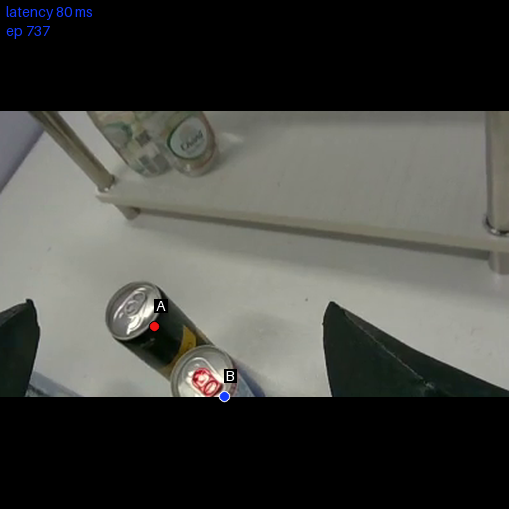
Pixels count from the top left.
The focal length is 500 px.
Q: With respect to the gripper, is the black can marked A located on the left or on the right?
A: left
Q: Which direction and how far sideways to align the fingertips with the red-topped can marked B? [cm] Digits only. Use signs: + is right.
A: 2.5
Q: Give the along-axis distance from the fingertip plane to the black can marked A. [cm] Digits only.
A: 13.1
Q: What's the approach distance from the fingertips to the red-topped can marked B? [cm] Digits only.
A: 6.7
